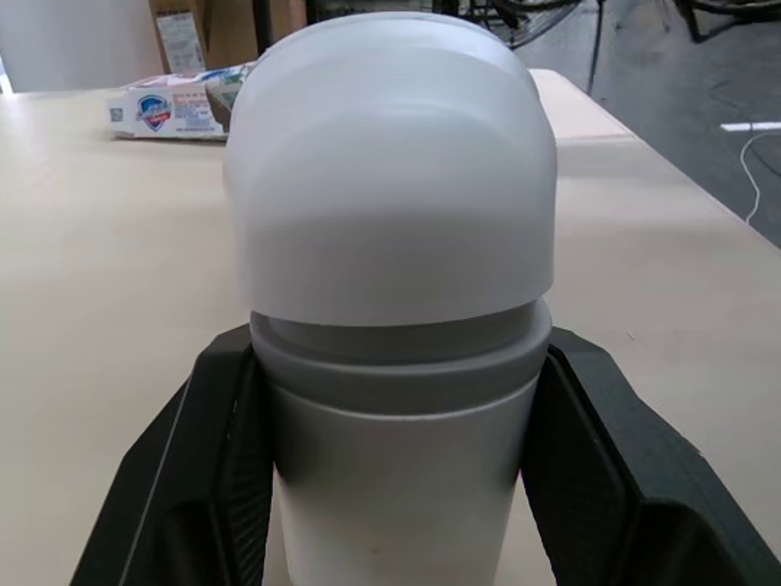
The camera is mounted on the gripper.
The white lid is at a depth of 6.2 cm.
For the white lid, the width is 4.1 cm.
